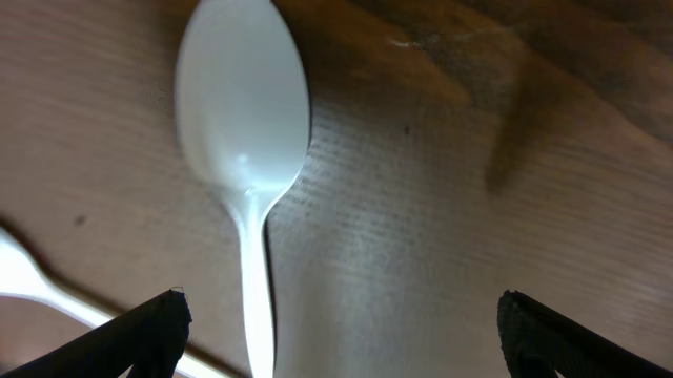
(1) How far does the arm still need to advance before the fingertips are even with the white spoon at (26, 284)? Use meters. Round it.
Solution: 0.03
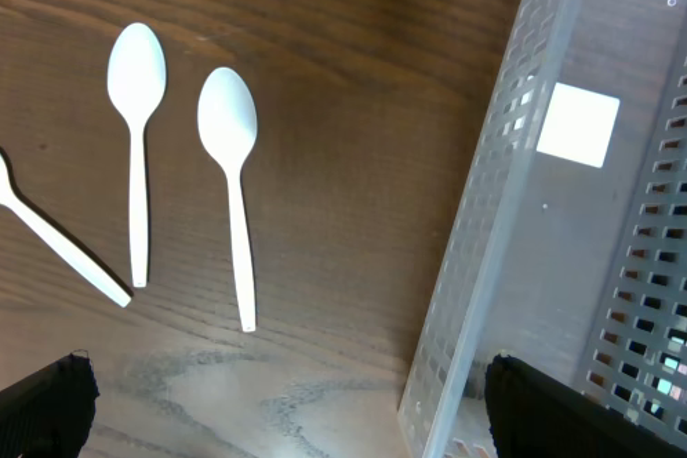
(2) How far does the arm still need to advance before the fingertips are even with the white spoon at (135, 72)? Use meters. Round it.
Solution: 0.22
